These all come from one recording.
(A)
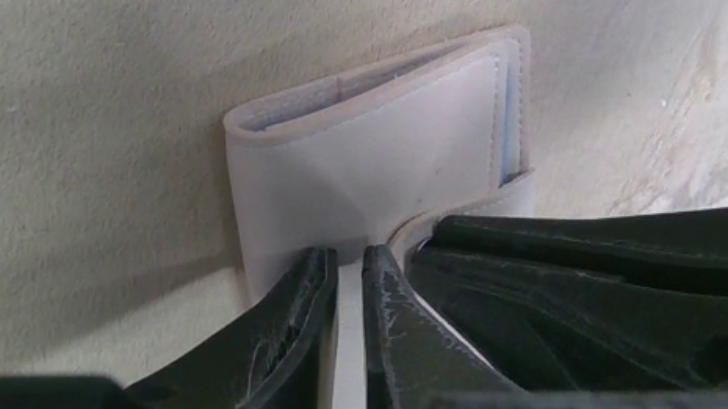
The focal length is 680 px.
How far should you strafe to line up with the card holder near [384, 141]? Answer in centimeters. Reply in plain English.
To line the gripper up with the card holder near [384, 141], it needs to move 0.8 cm right.
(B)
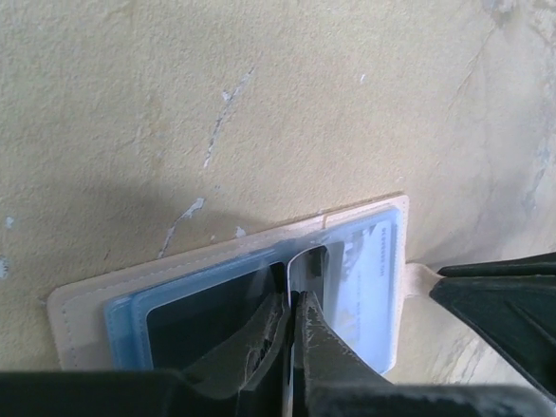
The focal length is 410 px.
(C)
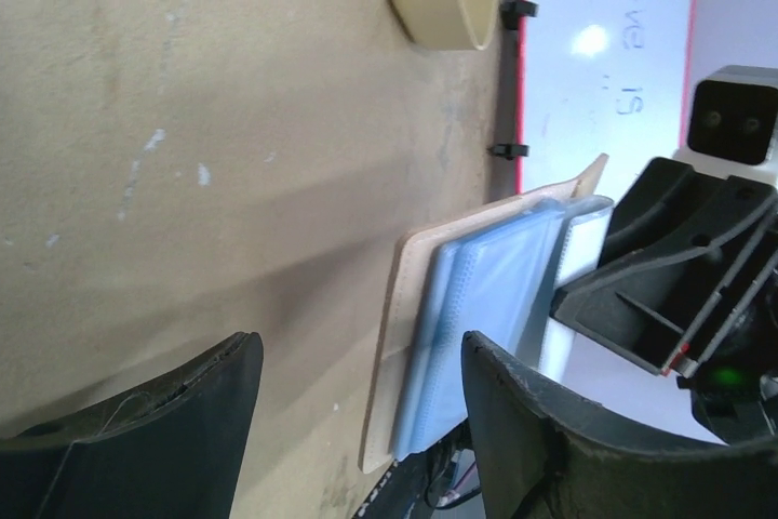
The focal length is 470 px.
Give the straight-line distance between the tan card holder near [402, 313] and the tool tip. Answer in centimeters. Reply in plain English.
Distance from the claw tips to the tan card holder near [402, 313] is estimated at 1.8 cm.
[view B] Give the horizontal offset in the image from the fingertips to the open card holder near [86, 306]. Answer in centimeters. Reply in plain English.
In the left-right direction, the open card holder near [86, 306] is displaced from the claw by 5.7 cm left.
